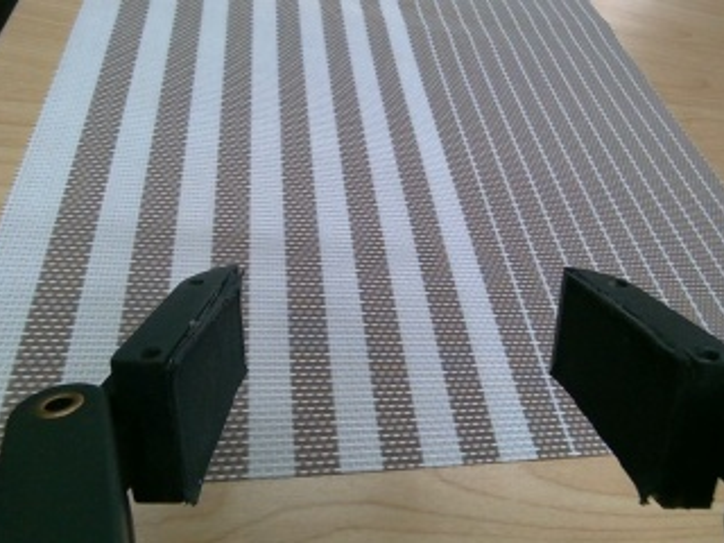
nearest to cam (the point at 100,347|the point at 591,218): the point at 100,347
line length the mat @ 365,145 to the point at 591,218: 10cm
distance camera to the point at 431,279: 17cm
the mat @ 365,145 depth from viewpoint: 20cm
